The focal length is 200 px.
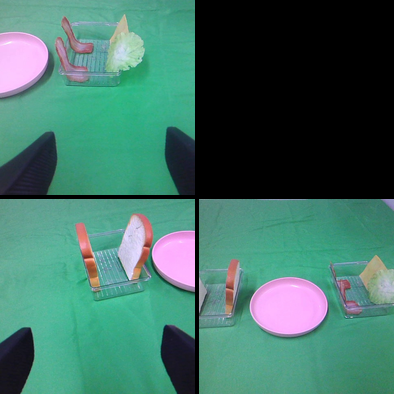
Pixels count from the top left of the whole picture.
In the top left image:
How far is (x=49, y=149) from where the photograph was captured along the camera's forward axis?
0.108 metres

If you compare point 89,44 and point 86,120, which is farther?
point 89,44

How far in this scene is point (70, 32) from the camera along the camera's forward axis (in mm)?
504

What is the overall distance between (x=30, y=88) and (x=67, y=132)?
142 mm

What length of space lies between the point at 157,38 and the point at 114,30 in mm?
122

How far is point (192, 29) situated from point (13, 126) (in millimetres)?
531

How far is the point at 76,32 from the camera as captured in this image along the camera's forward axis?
0.568 meters

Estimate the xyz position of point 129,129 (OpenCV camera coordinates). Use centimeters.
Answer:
(6.1, 6.1, 38.9)

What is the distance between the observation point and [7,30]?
59.9 centimetres

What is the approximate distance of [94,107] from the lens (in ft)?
1.392

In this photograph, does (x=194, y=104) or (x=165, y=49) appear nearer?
(x=194, y=104)

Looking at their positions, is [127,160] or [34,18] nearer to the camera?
[127,160]

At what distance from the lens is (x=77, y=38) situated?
57.0cm

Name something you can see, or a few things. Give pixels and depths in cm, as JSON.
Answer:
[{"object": "lettuce", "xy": [125, 52], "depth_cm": 44.0}]

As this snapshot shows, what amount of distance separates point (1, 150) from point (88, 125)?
159mm

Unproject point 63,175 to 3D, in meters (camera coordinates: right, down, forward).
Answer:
(-0.054, 0.127, 0.344)

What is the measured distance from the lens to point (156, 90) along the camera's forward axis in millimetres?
446

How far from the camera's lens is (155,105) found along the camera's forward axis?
421mm
